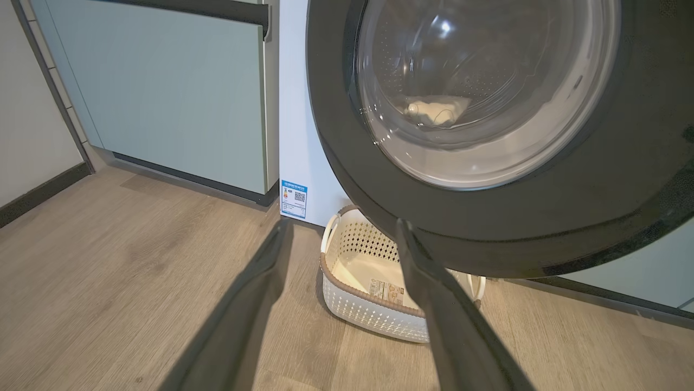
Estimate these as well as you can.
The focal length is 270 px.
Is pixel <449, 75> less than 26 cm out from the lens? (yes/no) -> no
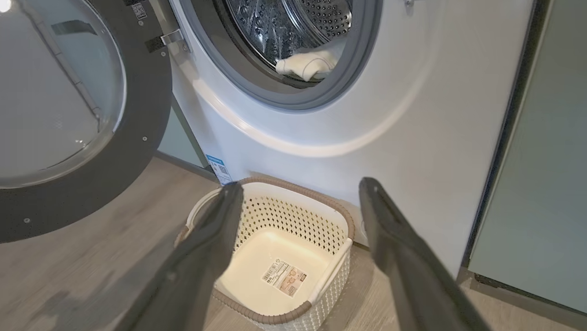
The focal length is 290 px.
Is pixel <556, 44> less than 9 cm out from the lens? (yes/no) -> no
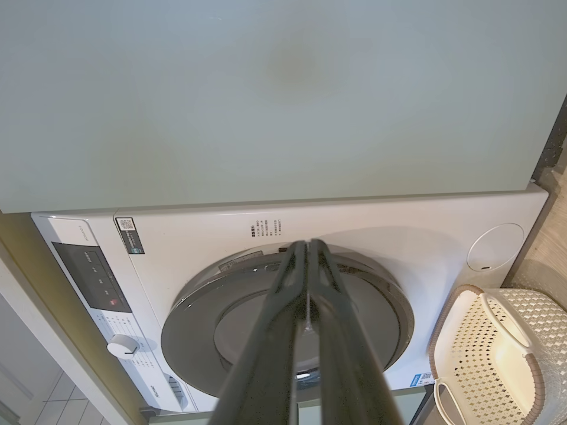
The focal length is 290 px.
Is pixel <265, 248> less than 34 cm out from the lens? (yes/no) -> no
